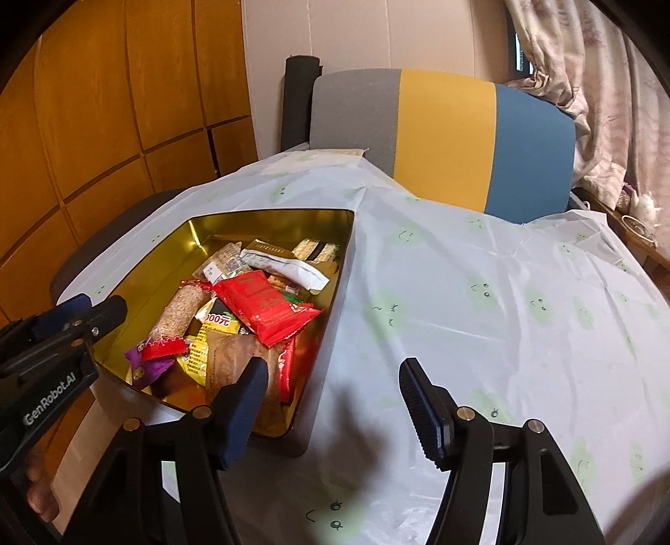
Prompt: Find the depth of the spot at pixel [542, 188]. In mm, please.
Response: 679

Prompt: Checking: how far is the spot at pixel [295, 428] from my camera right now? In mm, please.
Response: 131

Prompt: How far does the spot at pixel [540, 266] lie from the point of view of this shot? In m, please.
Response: 0.313

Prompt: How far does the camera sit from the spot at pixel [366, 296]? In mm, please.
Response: 274

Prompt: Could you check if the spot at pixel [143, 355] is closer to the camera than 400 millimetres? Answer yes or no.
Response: Yes

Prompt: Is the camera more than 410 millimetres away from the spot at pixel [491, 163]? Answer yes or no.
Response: Yes

